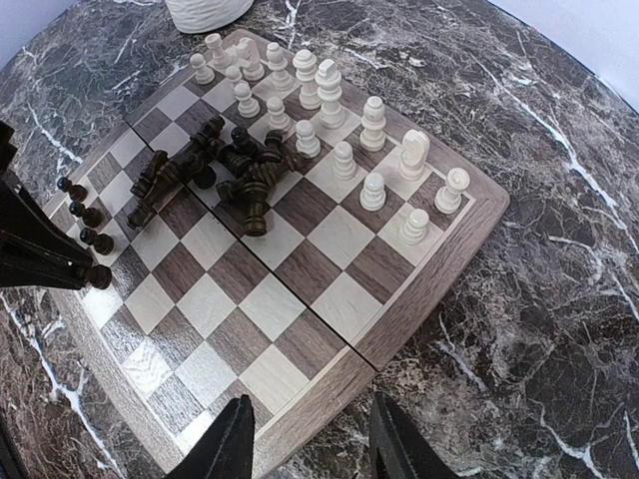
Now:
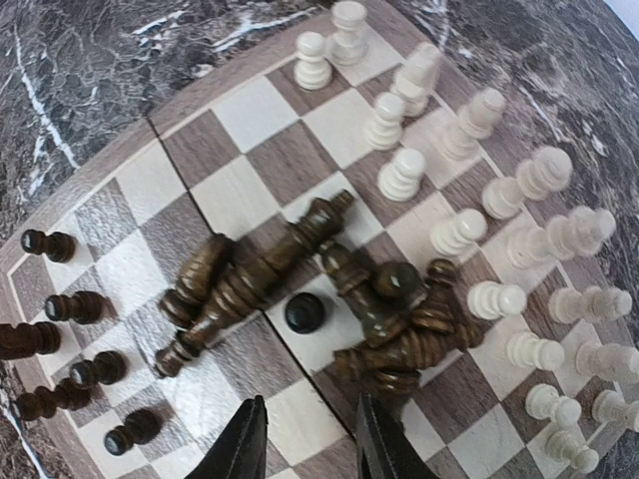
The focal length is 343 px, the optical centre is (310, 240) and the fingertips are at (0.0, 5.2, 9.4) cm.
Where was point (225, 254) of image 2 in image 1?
[163, 158]
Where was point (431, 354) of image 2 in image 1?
[267, 171]
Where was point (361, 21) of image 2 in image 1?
[219, 41]
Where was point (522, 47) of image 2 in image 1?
[349, 26]
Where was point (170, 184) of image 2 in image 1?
[138, 145]
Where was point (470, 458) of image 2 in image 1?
[329, 246]
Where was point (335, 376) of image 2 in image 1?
[225, 206]
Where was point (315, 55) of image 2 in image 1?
[198, 64]
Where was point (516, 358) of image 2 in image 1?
[342, 176]
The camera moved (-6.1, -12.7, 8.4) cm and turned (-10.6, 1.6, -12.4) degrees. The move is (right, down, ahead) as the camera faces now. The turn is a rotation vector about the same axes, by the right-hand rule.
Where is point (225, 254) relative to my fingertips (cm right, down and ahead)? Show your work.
In image 1: (163, 158)
Lens distortion: too large to triangulate
Depth: about 12.5 cm
Right of the camera = (x - centre x) * depth / focal length = (225 - 310) * 12.5 / 343 = -3.1 cm
Down from the camera = (y - centre y) * depth / focal length = (254 - 240) * 12.5 / 343 = 0.5 cm
From the fingertips = (right, down, depth) - fingertips = (-3.1, 0.5, 12.5) - (0.0, 5.2, 9.4) = (-3.1, -4.7, 3.1) cm
Between the fingers? no
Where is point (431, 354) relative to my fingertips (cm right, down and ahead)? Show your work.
In image 1: (267, 171)
Lens distortion: significant, but it mostly cancels in the depth
Corrected for the turn = (267, 171) rotated by (10.6, -1.6, 12.4) degrees = (278, 92)
Shift in y = 92 - 354 = -262 px
Pixels from centre = 92 - 240 = -148 px
Depth = (focal length * move down - pixels from centre * move ahead) / shift = (343 * (-12.7) - (-148) * 8.4) / (-262) = (-4356.1 - (-1243.2)) / (-262) = -3112.9 / (-262) = 11.9 cm
Right of the camera: about 4.6 cm
Down from the camera: about 4.3 cm
From the fingertips = (right, down, depth) - fingertips = (4.6, 4.3, 11.9) - (0.0, 5.2, 9.4) = (4.6, -0.9, 2.5) cm
Between the fingers? no
